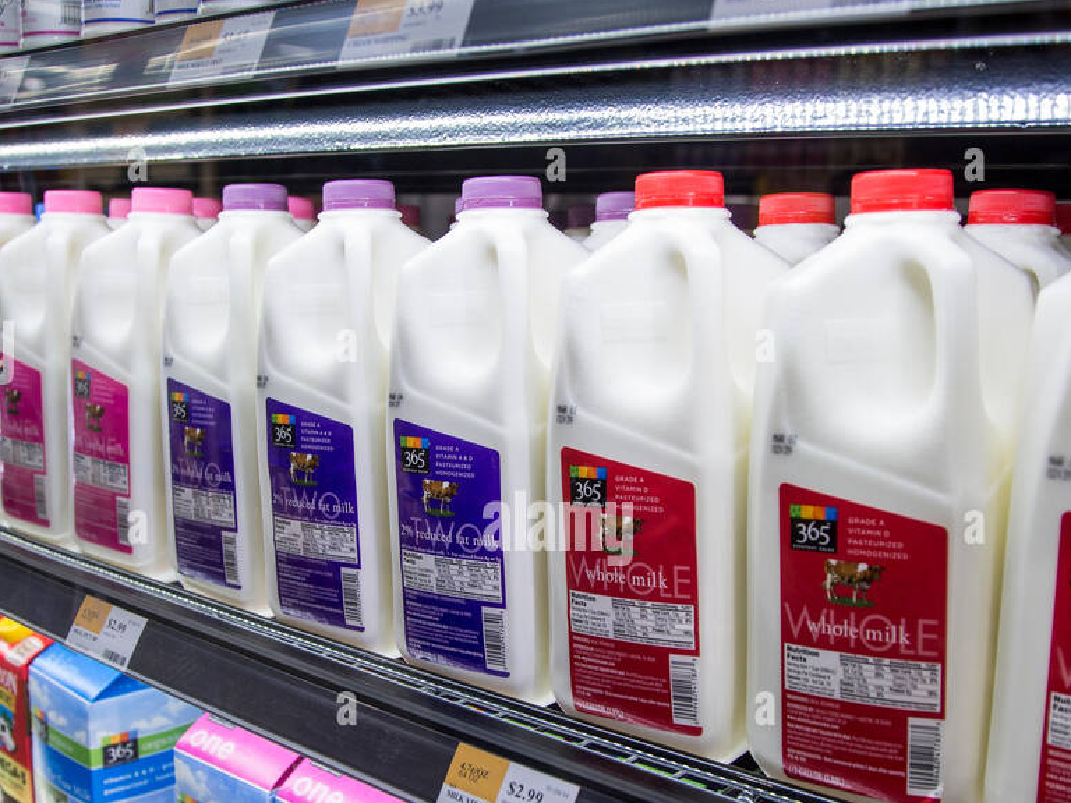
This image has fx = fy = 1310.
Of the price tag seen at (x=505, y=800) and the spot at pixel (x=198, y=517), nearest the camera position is the price tag seen at (x=505, y=800).
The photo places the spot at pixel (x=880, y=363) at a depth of 0.505 m.
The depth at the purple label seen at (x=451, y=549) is 0.630 m.
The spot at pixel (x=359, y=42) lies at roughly 0.560 m from the camera.
